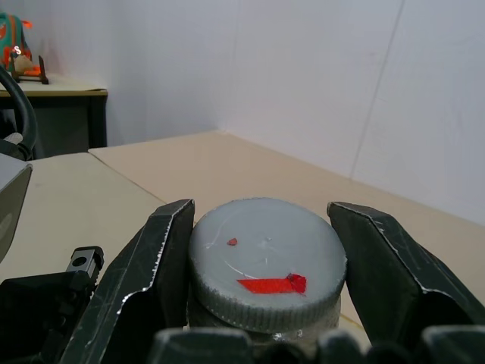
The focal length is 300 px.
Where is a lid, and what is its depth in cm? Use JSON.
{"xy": [268, 259], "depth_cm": 7.7}
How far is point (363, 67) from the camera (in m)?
0.653
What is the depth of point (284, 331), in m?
0.065
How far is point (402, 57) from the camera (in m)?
0.604
